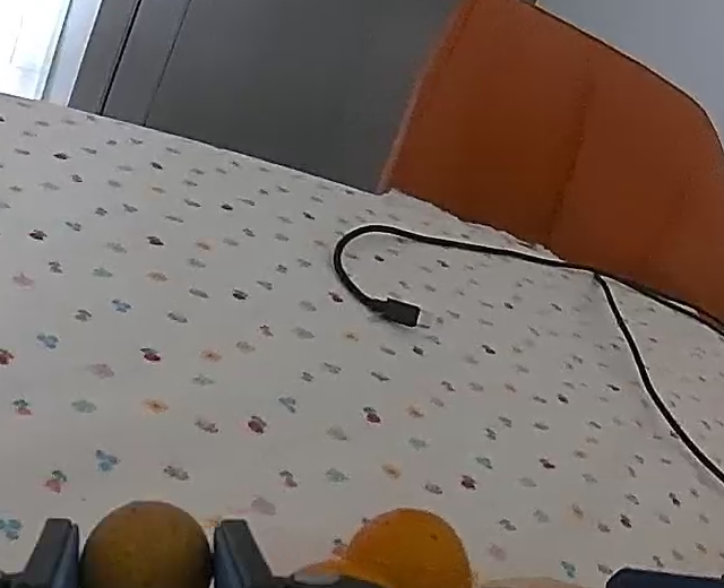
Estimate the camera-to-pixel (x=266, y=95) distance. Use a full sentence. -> The distance from the camera to pixel (x=266, y=95) is 175.3 centimetres.
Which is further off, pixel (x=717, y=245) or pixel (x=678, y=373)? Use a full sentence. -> Out of pixel (x=717, y=245) and pixel (x=678, y=373), the one further from the camera is pixel (x=717, y=245).
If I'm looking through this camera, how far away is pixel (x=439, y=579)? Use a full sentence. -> Seen from the camera, pixel (x=439, y=579) lies at a depth of 21.6 centimetres.
